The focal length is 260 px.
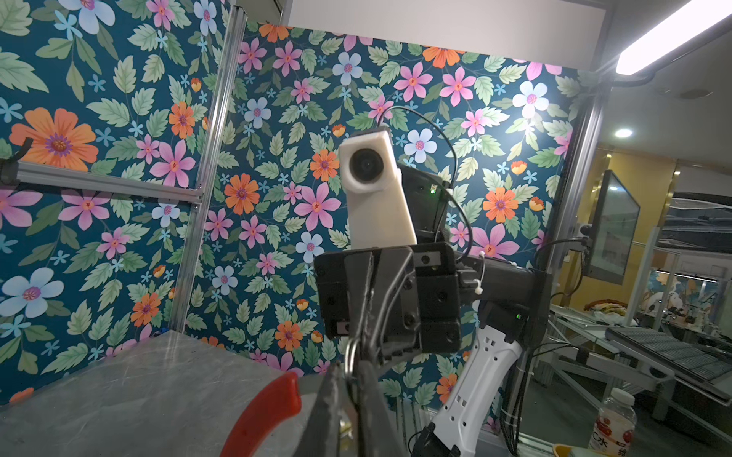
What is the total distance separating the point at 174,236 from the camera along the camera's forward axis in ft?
2.504

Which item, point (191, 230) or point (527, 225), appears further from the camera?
point (191, 230)

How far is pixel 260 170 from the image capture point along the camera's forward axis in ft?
2.626

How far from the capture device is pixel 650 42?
490 millimetres

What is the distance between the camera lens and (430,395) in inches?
29.05

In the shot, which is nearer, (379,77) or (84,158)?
(84,158)

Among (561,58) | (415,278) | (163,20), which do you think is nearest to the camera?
(415,278)

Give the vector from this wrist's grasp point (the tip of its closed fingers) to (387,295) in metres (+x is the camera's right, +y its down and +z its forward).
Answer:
(0.020, -0.019, 0.040)

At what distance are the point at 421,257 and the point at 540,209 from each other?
0.683 m

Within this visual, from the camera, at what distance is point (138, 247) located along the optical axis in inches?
26.04

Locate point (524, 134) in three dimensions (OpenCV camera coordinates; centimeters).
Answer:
(46.7, -24.3, 68.7)

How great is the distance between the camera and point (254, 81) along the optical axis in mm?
800

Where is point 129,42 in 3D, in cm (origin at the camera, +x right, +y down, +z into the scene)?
(-45.9, -36.9, 53.1)

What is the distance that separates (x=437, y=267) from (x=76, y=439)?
2.130 feet

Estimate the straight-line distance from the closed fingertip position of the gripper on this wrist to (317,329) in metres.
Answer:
0.735

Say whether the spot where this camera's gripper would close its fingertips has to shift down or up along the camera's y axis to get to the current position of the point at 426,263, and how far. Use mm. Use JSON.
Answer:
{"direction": "up", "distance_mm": 29}

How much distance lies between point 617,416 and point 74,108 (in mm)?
1370

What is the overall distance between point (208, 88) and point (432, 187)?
80.3cm

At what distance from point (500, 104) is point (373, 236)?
70.8 cm

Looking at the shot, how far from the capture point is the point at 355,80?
75.0 cm

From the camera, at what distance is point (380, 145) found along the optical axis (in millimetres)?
154

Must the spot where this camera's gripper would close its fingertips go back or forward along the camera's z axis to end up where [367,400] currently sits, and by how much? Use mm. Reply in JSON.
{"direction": "back", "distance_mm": 21}

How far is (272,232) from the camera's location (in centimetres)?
79.9

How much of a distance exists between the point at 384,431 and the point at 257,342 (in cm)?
85.4

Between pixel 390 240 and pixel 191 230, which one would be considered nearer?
pixel 390 240

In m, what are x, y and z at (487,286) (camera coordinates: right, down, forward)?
(0.177, 0.068, 0.333)

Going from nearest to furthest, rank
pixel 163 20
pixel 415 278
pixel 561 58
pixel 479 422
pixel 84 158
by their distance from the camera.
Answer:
pixel 415 278 < pixel 479 422 < pixel 84 158 < pixel 163 20 < pixel 561 58
